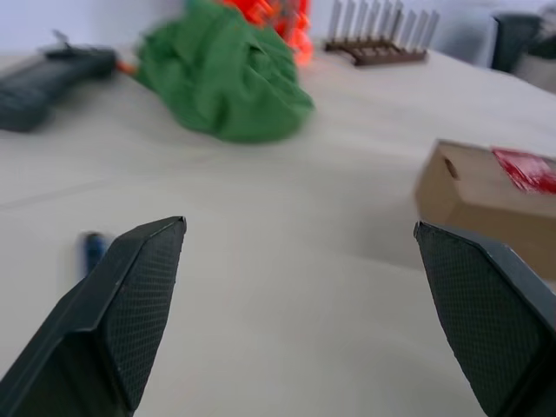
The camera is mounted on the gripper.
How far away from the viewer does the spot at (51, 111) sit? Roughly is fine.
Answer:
I'd say 37 cm.
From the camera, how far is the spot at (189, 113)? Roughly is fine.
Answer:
It's roughly 37 cm from the lens.
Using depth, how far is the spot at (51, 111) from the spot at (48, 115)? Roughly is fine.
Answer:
Estimated: 1 cm.
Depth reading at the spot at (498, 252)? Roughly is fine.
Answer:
Its depth is about 7 cm.
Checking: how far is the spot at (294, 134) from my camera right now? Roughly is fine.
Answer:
Looks like 38 cm.
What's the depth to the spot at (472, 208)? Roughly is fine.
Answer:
Looks like 24 cm.
